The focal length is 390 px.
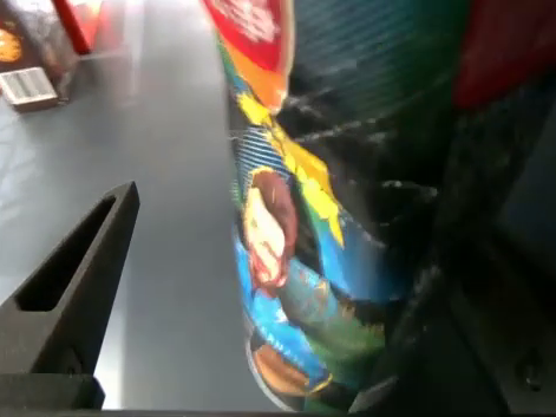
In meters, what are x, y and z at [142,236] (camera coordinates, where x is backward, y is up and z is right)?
(-0.243, -0.018, -0.088)

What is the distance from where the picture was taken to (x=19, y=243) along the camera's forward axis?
9.33 inches

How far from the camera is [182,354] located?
19.4 centimetres

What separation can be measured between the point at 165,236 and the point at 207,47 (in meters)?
0.23

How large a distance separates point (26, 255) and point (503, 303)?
0.827ft

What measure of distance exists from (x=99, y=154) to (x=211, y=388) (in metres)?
0.20

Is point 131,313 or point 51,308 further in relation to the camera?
point 131,313

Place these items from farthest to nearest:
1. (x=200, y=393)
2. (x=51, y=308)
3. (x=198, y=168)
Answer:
(x=198, y=168), (x=200, y=393), (x=51, y=308)

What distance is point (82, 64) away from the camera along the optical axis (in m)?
0.39

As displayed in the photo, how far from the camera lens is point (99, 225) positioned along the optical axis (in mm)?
100

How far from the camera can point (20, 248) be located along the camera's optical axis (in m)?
0.23

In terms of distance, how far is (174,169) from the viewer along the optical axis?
279 mm

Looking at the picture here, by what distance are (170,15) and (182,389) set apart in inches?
16.66

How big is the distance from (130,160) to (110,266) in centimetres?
21.1

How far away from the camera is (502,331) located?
90 millimetres

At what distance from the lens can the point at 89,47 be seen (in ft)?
1.33

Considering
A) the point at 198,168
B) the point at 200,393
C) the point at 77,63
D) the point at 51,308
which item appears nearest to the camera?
the point at 51,308

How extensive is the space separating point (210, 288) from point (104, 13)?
0.43 m

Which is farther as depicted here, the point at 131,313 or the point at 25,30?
the point at 25,30

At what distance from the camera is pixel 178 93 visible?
340 millimetres

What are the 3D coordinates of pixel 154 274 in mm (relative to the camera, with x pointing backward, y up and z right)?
(-225, -40, -74)

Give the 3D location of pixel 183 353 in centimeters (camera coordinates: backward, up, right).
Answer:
(-19.4, -7.4, -4.8)

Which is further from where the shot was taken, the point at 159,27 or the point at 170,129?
the point at 159,27
